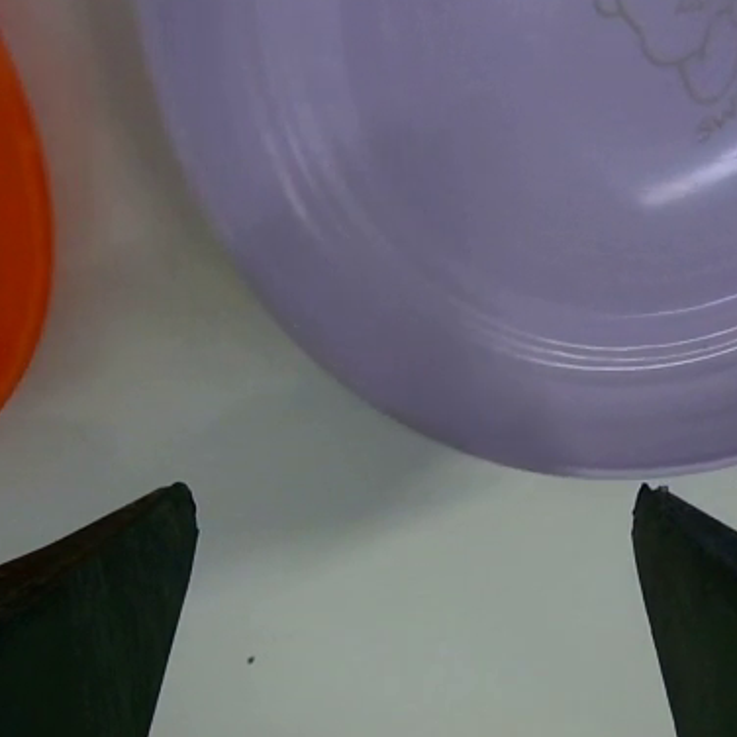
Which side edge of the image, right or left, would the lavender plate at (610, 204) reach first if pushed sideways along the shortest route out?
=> Right
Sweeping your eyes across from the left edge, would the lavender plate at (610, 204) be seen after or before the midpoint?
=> After
